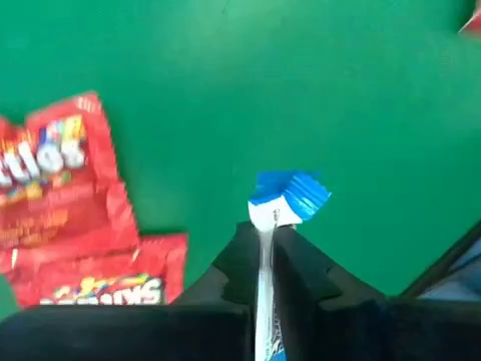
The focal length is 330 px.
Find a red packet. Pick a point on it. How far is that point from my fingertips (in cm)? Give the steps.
Where the fingertips would meet: pixel (264, 240), depth ≈ 11.0 cm
Red packet: pixel (19, 197), depth ≈ 13.1 cm
Ahead = object depth − fingertip depth = 13.1 − 11.0 = 2.1 cm
Right of the fingertips ≈ -9.8 cm
Down from the fingertips ≈ -1.3 cm
Total distance = √(ahead² + right² + down²) = √(2.1² + (-9.8)² + (-1.3)²) = 10.1 cm
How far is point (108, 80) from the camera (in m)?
0.145
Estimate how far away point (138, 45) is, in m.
0.144
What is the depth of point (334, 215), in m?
0.200
